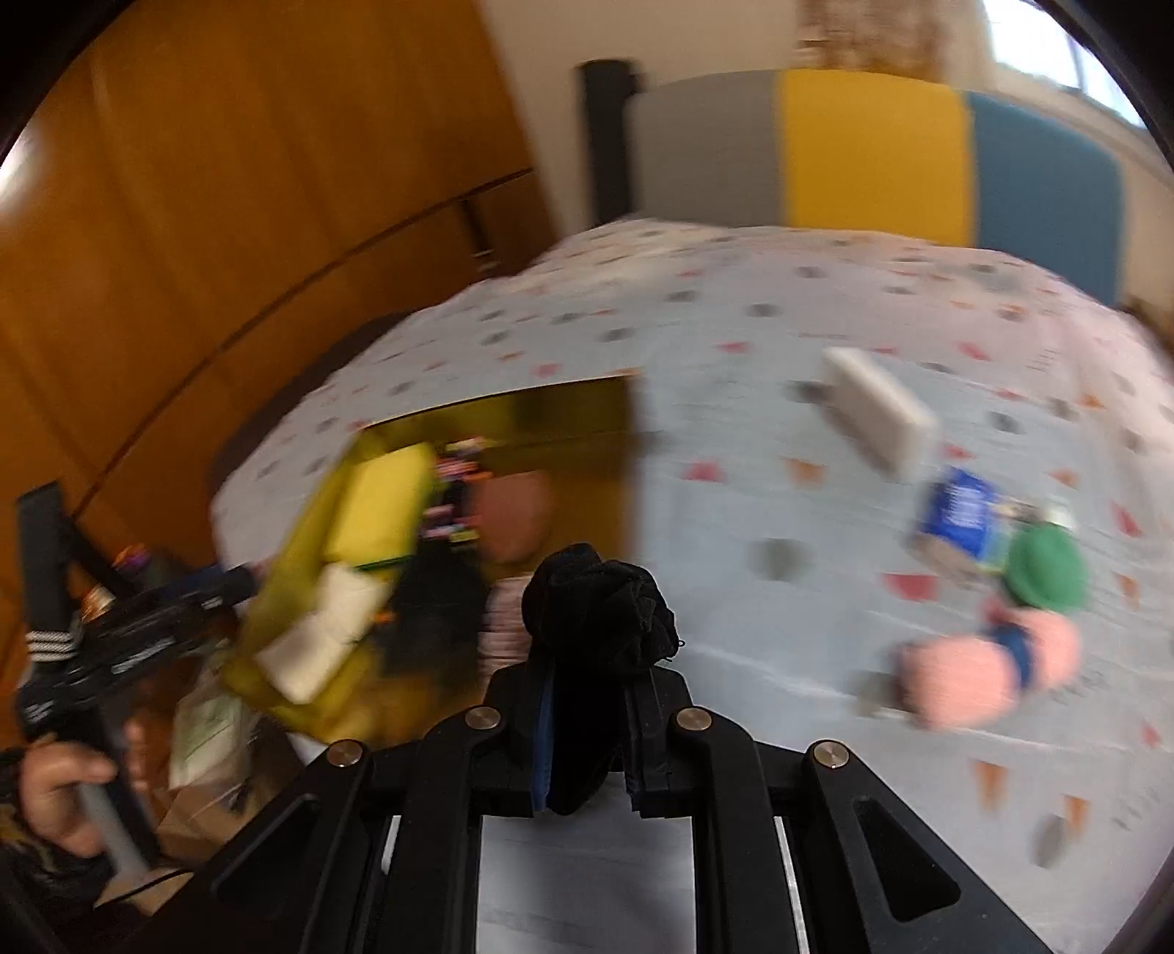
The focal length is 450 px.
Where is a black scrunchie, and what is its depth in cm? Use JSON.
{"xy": [601, 617], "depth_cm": 9.2}
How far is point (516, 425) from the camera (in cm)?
37.6
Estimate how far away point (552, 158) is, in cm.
117.8
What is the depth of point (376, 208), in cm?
86.7
